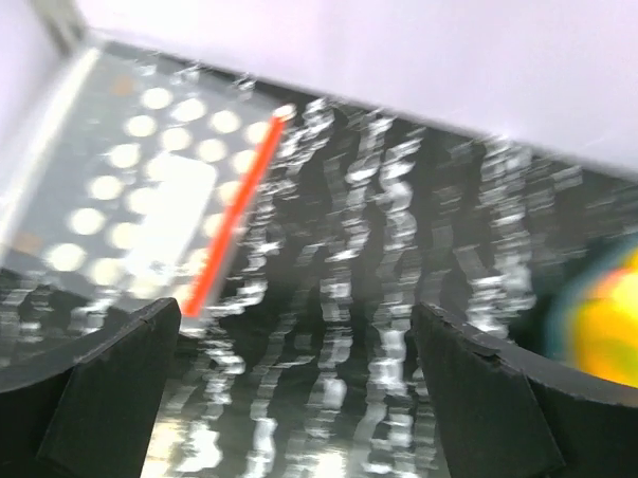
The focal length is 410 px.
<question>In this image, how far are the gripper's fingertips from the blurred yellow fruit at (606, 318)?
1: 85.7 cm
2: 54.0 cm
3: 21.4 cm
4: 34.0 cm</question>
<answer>4: 34.0 cm</answer>
